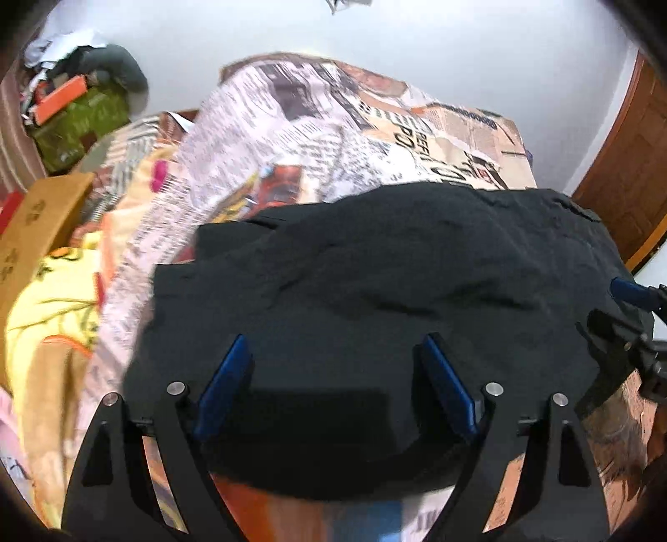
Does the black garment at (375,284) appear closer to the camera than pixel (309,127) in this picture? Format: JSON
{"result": true}
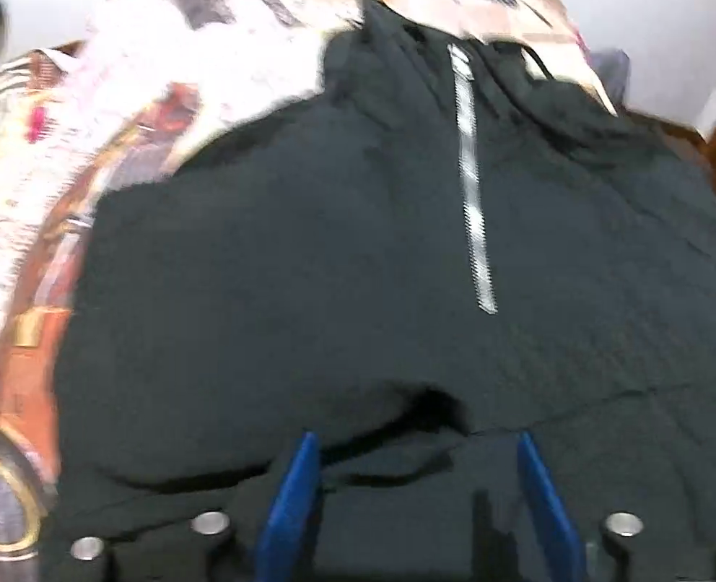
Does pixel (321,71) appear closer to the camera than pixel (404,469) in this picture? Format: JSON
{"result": false}
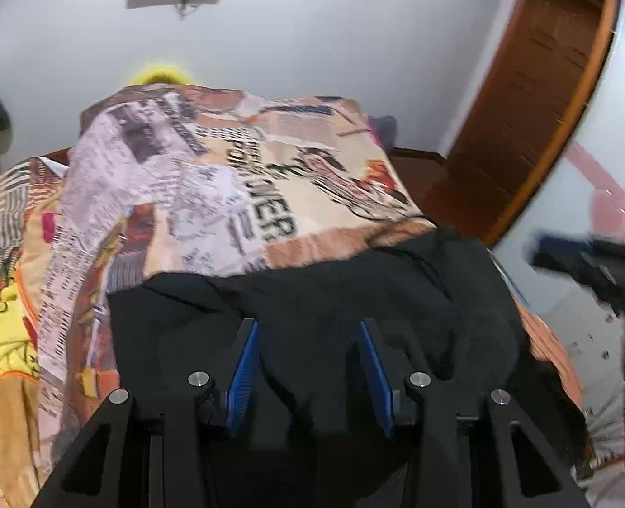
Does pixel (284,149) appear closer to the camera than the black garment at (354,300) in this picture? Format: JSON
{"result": false}
